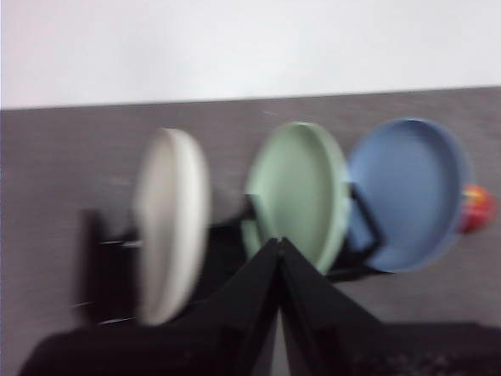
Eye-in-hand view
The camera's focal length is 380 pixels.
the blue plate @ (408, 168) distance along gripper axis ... 39 cm
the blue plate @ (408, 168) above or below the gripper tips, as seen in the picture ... above
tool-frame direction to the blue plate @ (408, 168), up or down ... down
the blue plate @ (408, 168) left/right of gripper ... right
